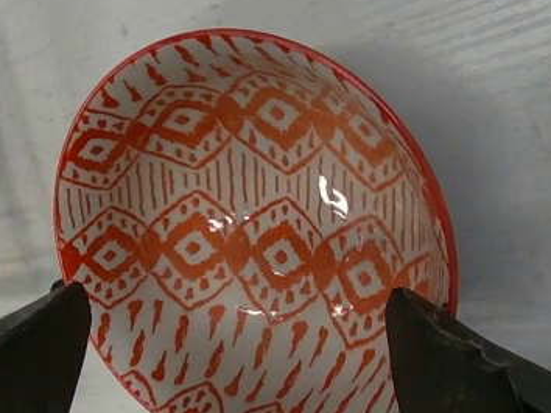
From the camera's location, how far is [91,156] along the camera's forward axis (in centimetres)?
17.9

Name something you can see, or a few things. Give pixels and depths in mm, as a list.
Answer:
- red-and-white patterned bowl (254,243): 200 mm

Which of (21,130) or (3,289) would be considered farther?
(3,289)

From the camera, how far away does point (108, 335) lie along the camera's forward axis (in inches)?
7.22

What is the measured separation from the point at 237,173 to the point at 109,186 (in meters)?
0.04

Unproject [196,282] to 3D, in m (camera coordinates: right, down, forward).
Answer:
(-0.026, 0.025, 0.199)

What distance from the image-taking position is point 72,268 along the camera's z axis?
18.1cm

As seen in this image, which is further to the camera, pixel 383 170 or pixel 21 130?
pixel 21 130

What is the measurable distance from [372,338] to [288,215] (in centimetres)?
4.7

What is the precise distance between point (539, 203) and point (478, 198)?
0.054 ft

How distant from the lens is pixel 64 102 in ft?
0.82

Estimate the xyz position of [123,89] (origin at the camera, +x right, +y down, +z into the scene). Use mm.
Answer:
(-42, -32, 168)

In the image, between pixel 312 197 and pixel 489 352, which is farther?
pixel 312 197

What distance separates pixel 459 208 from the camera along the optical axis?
0.18m

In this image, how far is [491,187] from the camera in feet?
0.58

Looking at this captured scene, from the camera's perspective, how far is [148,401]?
180mm

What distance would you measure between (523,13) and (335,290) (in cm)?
9.5

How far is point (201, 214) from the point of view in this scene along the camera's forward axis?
0.653 ft
